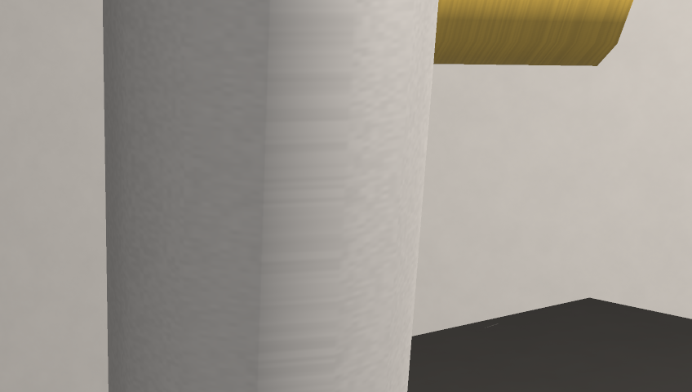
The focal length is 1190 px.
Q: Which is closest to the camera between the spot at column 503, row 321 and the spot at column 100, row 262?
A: spot at column 503, row 321
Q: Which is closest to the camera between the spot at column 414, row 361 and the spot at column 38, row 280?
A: spot at column 414, row 361
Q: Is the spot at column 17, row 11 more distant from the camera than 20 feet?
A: no
